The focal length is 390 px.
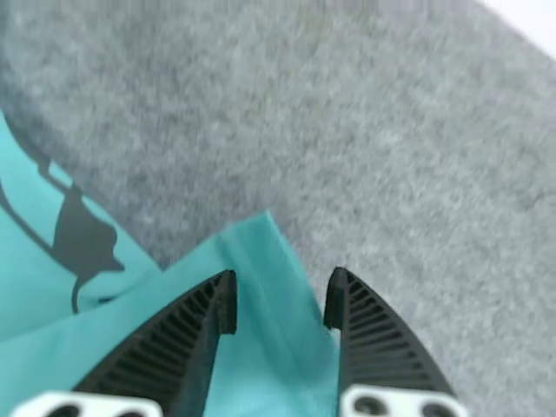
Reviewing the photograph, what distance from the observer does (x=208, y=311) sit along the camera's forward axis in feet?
0.349

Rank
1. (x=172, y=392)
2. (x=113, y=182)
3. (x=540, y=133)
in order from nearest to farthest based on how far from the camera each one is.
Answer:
1. (x=172, y=392)
2. (x=113, y=182)
3. (x=540, y=133)

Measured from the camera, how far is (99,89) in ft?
0.553

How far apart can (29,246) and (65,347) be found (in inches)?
1.40

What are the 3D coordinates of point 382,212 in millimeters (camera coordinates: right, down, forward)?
(49, 4, 175)

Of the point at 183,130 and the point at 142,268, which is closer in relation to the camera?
the point at 142,268

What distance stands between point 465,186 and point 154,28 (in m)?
0.163

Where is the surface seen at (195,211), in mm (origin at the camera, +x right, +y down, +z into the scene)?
(-31, 3, 159)

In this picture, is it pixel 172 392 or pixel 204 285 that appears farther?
pixel 204 285

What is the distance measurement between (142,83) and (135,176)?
4.4cm

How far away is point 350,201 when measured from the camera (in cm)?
17.3

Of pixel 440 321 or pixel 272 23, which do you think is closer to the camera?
pixel 440 321

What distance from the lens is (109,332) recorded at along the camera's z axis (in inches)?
4.88

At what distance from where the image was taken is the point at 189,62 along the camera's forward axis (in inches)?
7.11

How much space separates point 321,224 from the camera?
0.168 m

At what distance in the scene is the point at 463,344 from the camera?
6.42 inches

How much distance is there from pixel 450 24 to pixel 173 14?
5.76 inches

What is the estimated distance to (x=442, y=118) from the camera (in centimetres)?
19.6

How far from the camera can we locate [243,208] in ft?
0.537

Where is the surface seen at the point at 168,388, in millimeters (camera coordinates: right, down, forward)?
(-21, 38, 81)

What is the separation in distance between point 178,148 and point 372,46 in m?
0.113

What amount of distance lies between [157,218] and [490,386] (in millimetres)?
150

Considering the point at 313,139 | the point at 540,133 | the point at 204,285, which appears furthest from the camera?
the point at 540,133
